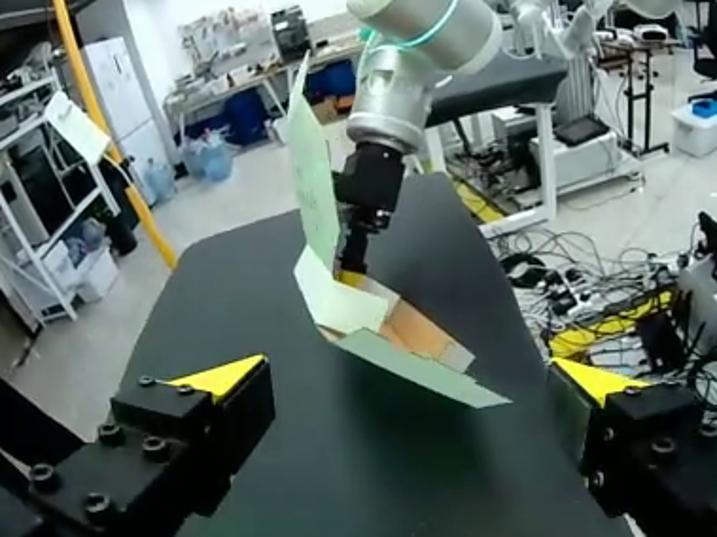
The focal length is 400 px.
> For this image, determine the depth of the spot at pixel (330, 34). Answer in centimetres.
Approximately 413.7 centimetres.
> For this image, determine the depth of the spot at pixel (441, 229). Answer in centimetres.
Approximately 68.8 centimetres.
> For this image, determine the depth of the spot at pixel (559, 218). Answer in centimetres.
Approximately 177.6 centimetres.
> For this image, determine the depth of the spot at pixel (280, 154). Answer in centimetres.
Approximately 390.3 centimetres.
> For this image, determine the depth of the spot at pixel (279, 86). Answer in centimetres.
Approximately 423.3 centimetres.
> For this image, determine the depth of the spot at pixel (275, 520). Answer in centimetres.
Approximately 37.2 centimetres.
